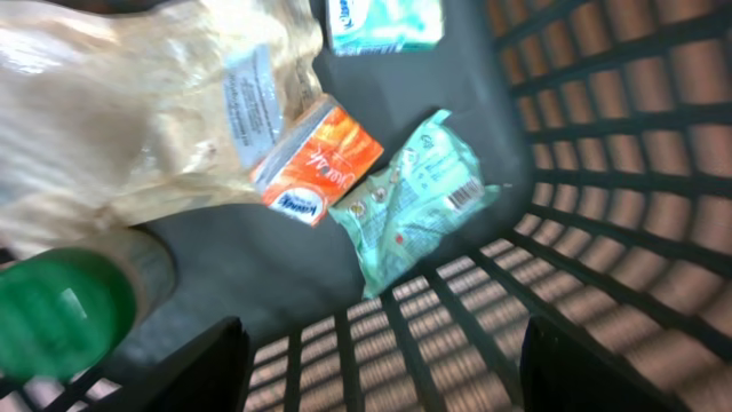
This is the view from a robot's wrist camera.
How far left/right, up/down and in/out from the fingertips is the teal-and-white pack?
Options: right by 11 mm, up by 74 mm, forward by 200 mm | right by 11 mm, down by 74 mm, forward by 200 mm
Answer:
right by 11 mm, up by 74 mm, forward by 200 mm
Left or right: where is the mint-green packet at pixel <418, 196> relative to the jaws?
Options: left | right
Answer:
right
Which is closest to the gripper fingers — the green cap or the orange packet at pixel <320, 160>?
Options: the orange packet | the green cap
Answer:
the orange packet
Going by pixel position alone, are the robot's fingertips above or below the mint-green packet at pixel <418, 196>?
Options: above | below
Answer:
below
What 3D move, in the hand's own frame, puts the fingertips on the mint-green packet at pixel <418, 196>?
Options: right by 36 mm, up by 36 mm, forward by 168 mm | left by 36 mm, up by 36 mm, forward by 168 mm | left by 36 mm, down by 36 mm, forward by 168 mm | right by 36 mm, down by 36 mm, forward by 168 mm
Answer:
right by 36 mm, down by 36 mm, forward by 168 mm
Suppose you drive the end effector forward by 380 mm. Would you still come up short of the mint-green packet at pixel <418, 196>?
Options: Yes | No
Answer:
No
